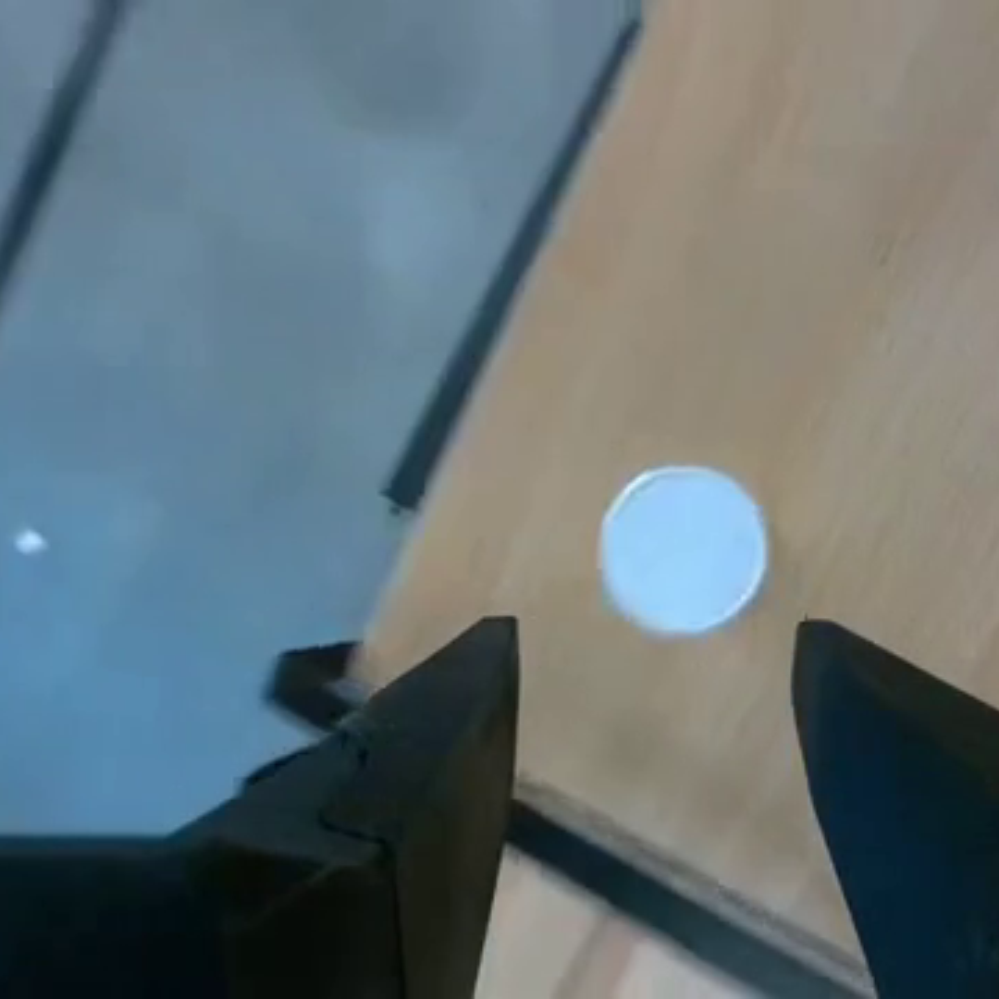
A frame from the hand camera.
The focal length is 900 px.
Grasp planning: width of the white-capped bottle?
3.7 centimetres.
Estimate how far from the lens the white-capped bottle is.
19.8 centimetres.
